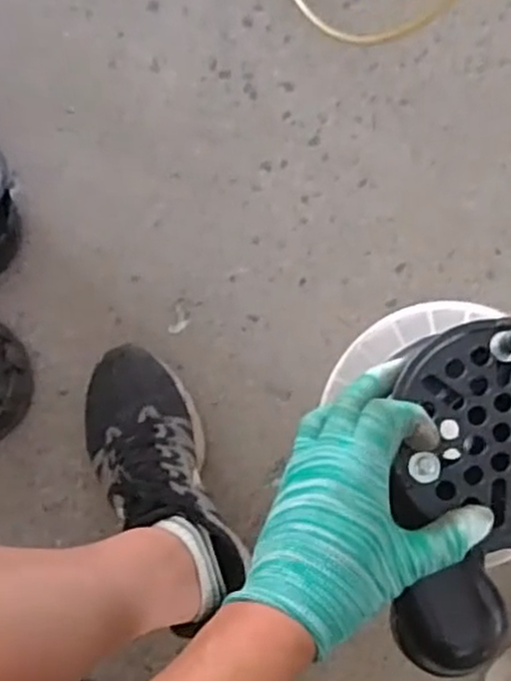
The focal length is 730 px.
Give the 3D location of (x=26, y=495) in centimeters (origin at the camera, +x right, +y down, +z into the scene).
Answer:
(-22.5, 15.9, 72.1)

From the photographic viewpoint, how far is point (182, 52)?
32.22 inches

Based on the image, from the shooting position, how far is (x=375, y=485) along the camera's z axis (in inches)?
15.27

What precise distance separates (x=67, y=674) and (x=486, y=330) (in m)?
0.335

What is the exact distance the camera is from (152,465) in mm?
639

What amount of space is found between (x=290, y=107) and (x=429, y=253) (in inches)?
8.06

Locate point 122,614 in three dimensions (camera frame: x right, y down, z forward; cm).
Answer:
(-9.4, 19.6, 49.6)

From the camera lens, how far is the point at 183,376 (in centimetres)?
74.3

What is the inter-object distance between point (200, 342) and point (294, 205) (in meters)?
0.169

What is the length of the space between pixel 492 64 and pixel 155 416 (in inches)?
19.68

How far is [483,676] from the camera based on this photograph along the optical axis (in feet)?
2.200

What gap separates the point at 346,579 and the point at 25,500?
0.449 metres

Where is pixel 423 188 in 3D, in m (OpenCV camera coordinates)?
(0.172, -0.143, 0.778)

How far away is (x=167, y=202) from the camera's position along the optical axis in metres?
0.787

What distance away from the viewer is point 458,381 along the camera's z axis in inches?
17.23

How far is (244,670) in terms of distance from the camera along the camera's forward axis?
0.321 metres

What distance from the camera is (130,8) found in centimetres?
83.7
